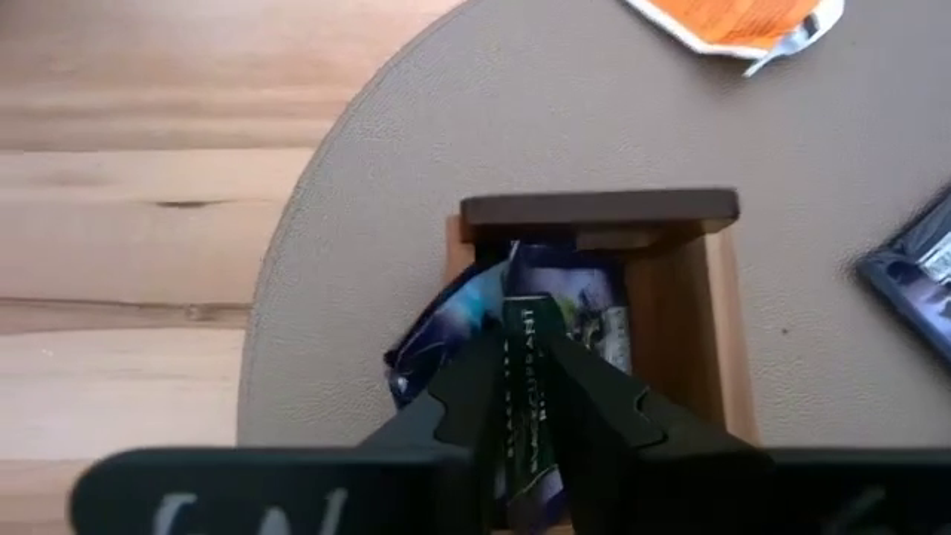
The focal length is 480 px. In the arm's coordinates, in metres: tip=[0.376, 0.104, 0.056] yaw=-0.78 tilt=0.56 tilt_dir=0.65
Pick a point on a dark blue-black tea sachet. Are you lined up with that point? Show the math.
Dark blue-black tea sachet: at (523, 349)
Going straight down, the gripper lands at: (523, 355)
Gap right in the picture ~ -0.001 m
Gap up in the picture ~ 0.001 m
Picture right, in the arm's axes = (cos(yaw), sin(yaw)) = (cos(-0.78), sin(-0.78)) = (0.711, -0.703)
Picture up, in the arm's axes = (-sin(yaw), cos(yaw)) = (0.703, 0.711)
Move = gap right * picture right + gap up * picture up = -0.001 * (0.711, -0.703) + 0.001 * (0.703, 0.711) = (0.000, 0.001) m
Target = tip + move = (0.376, 0.104) + (0.000, 0.001) = (0.376, 0.105) m
Distance to move = sqrt(0.000**2 + 0.001**2) = 0.001 m
Lined up (within 0.02 m)? 0.001 < 0.02, so yes
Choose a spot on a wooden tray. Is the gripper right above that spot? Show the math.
Wooden tray: at (598, 211)
Going straight down, the gripper lands at: (523, 355)
Gap right in the picture ~ 0.014 m
Gap up in the picture ~ 0.030 m
Picture right, in the arm's axes = (cos(yaw), sin(yaw)) = (cos(-0.78), sin(-0.78)) = (0.711, -0.703)
Picture up, in the arm's axes = (-sin(yaw), cos(yaw)) = (0.703, 0.711)
Move = gap right * picture right + gap up * picture up = 0.014 * (0.711, -0.703) + 0.030 * (0.703, 0.711) = (0.031, 0.011) m
Target = tip + move = (0.376, 0.104) + (0.031, 0.011) = (0.407, 0.115) m
Distance to move = sqrt(0.031**2 + 0.011**2) = 0.033 m
Lined up (within 0.02 m)? 0.033 >= 0.02, so no
